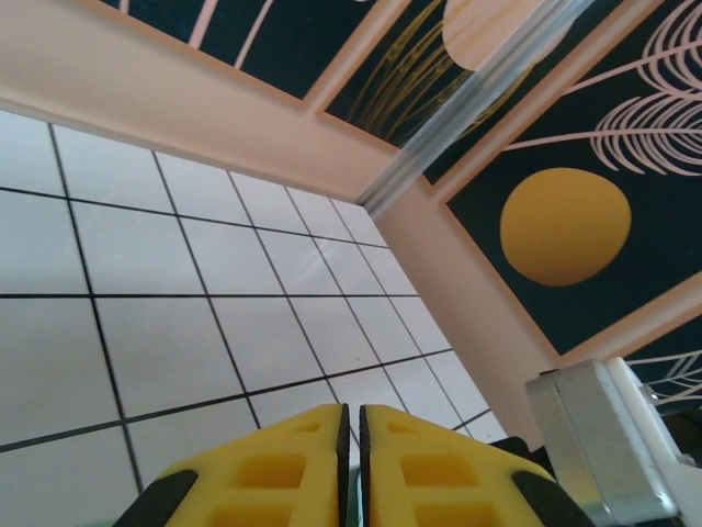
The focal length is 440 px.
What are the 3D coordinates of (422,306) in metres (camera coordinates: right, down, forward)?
(0.117, 0.065, 0.688)

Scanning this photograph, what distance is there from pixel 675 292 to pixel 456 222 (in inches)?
12.69

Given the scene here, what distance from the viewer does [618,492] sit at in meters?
0.11

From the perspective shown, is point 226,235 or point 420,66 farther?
point 420,66

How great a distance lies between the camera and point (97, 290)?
32.7 centimetres

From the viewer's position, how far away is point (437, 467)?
0.232 feet

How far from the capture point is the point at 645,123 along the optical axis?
58.7 centimetres

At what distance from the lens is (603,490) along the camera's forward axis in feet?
0.36

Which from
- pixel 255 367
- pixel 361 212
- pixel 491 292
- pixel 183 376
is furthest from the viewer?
pixel 361 212

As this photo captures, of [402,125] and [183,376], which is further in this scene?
[402,125]

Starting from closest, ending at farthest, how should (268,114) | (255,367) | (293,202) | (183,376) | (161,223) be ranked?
(183,376), (255,367), (161,223), (268,114), (293,202)

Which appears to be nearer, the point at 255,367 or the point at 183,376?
the point at 183,376

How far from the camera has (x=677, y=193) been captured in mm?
559

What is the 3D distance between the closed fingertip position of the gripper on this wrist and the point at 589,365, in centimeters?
7.7

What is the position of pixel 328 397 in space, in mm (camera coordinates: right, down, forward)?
(-20, 128, 420)

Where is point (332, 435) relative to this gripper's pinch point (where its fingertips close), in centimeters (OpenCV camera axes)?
(-0.4, -0.5, -1.9)

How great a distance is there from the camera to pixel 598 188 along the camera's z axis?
2.021 feet

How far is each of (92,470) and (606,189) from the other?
668 millimetres

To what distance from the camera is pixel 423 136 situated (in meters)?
0.76

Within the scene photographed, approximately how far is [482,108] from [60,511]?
737mm

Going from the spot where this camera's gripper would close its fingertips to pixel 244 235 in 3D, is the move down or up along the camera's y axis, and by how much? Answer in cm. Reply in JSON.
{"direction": "up", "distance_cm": 6.9}

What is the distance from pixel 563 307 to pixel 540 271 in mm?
63

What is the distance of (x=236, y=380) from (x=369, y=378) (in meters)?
0.17

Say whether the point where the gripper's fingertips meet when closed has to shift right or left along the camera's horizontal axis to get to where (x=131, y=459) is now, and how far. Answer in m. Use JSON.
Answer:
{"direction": "left", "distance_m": 0.138}

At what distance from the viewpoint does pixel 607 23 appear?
24.49 inches

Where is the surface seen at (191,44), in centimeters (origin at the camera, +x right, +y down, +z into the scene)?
(-16.4, -23.1, 44.9)

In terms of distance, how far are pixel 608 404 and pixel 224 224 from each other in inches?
16.88
